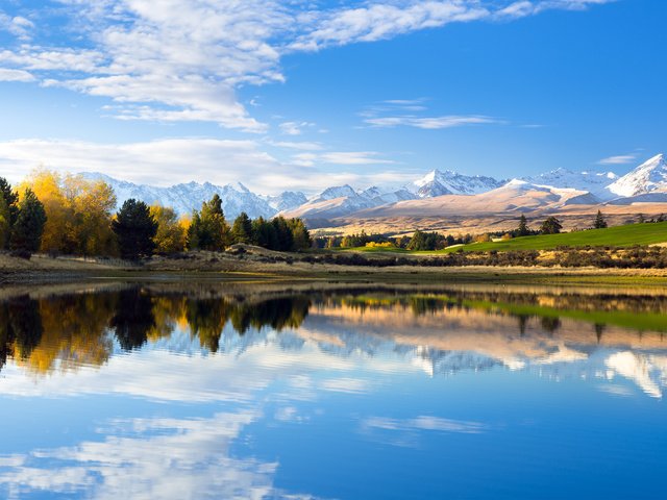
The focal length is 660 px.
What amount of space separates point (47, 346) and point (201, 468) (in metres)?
18.0

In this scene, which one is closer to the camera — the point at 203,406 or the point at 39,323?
the point at 203,406

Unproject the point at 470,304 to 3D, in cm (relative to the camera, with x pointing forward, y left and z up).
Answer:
(6297, -1304, -520)

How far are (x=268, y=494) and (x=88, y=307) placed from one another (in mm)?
39956

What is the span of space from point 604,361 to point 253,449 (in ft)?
64.1

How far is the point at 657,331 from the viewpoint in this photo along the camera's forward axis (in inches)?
1629

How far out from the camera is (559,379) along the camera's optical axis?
82.9ft

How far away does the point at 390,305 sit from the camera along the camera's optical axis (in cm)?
6069

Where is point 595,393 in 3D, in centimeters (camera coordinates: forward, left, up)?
(2295, -909, -497)

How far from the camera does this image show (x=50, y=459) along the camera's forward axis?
48.4 ft

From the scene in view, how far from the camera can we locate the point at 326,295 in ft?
239

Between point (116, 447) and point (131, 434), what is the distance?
1.05m

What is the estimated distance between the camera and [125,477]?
13.9 meters

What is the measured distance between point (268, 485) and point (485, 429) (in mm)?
6988

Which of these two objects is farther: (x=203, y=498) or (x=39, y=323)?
(x=39, y=323)

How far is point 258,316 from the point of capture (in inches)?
1893

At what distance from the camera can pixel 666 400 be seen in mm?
21781

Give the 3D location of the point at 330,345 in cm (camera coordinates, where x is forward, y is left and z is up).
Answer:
(3425, 13, -493)

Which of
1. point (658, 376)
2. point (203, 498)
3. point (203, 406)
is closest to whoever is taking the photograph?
point (203, 498)

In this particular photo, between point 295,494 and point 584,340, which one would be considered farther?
point 584,340

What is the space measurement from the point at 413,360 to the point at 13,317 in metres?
26.1

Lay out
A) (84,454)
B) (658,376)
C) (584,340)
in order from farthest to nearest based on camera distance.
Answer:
(584,340) > (658,376) > (84,454)

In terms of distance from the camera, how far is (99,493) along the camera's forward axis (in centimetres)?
1304
